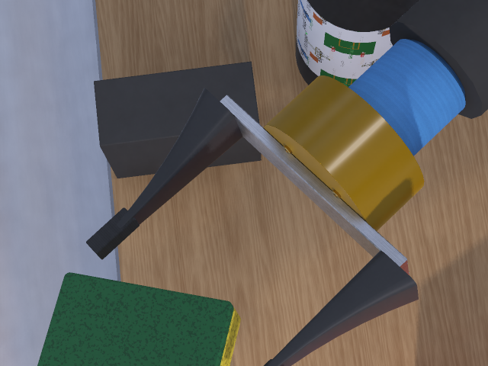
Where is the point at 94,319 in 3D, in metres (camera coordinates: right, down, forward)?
(-0.071, 0.065, 0.532)

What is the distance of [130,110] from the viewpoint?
819mm

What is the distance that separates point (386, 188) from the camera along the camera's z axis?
52.6 centimetres

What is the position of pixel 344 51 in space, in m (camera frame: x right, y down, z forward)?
(0.072, -0.095, 0.806)

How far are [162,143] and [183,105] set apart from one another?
3.3cm

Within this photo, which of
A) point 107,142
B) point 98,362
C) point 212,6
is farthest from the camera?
point 212,6

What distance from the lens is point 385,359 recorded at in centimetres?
86.5

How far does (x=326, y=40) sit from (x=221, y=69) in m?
0.08

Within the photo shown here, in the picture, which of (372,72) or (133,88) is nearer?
(372,72)

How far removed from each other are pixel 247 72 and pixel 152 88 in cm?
7.1

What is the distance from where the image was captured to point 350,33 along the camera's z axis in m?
0.77

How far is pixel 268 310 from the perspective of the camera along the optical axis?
87.7 cm

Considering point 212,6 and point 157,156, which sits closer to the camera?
point 157,156

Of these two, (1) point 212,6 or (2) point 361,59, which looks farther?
(1) point 212,6

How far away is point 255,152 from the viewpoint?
882 mm

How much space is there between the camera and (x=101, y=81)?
0.82 m

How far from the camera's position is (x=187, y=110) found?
81.8 cm

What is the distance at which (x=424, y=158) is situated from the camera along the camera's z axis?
90.4 cm

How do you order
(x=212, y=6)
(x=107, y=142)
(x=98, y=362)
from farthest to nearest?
(x=212, y=6) → (x=107, y=142) → (x=98, y=362)

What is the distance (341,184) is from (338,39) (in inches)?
11.45

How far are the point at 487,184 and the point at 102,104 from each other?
313mm

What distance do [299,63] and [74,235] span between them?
426 millimetres

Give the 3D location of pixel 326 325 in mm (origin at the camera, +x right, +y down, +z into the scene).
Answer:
(38, 65, 514)
